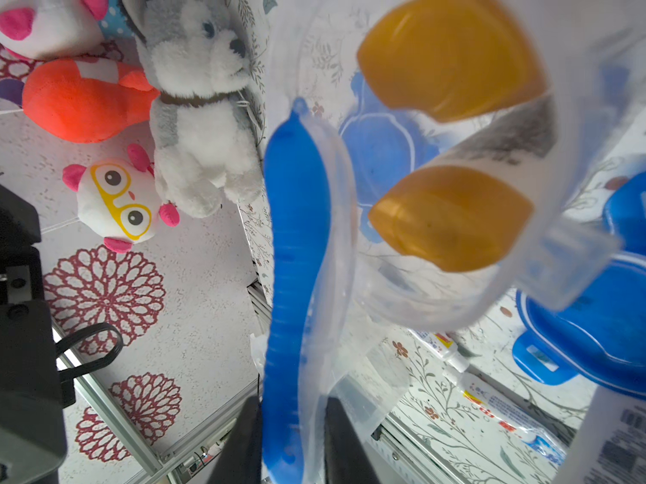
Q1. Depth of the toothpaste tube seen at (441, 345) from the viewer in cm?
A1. 24.9 centimeters

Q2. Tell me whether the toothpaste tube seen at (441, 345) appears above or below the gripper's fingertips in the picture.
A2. above

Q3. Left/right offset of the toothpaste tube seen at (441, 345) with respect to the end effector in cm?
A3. 12.6 centimeters to the right

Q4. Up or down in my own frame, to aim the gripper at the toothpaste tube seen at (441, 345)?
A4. down

